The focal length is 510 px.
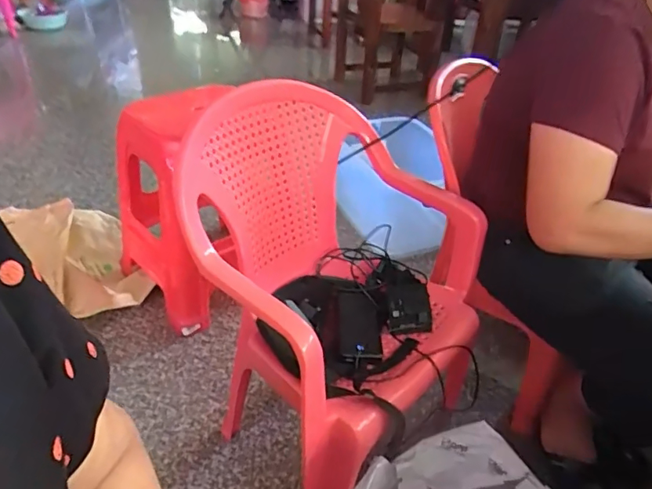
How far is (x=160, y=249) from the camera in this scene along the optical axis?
1.26 meters

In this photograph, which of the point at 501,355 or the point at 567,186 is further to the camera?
the point at 501,355

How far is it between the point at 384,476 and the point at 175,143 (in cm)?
77.0

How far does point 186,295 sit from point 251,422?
35.5 cm

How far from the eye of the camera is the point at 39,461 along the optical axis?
0.663 feet

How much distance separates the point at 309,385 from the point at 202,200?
324 millimetres

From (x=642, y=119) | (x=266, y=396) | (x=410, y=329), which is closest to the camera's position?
(x=642, y=119)

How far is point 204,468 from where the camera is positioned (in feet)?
3.39

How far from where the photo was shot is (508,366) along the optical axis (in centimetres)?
143.4

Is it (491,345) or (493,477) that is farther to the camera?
(491,345)

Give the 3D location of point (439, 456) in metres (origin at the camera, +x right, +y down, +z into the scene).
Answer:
(0.189, 0.354, 0.851)

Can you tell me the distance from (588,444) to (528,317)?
30.7 cm

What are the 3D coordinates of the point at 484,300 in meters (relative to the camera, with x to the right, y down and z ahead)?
(0.320, 0.113, 1.027)

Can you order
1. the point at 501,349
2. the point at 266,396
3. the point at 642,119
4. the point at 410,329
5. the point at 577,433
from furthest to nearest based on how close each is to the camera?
the point at 501,349, the point at 266,396, the point at 577,433, the point at 410,329, the point at 642,119

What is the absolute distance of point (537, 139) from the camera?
0.79m

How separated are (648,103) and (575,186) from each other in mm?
161

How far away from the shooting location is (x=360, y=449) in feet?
2.46

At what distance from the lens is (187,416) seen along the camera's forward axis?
3.723ft

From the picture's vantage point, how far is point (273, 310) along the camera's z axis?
665 mm

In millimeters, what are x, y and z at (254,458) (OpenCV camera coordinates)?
(-147, 440, 1051)

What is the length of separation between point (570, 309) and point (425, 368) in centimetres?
26.2

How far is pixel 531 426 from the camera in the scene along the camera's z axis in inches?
43.35

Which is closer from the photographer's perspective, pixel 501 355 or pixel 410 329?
pixel 410 329
